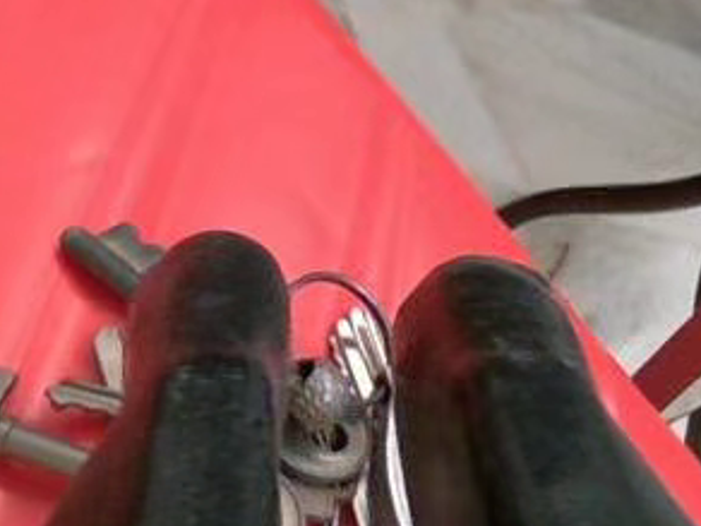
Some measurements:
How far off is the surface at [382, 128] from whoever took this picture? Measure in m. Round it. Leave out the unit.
0.23
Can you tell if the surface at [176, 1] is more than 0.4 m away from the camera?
No
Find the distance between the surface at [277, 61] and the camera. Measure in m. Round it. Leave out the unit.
0.23
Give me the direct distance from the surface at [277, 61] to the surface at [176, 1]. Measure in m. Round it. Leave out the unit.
0.03
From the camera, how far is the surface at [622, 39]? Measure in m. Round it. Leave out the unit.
1.16
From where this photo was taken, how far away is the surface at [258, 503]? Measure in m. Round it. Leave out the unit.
0.07
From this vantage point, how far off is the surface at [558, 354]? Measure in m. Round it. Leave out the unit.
0.08
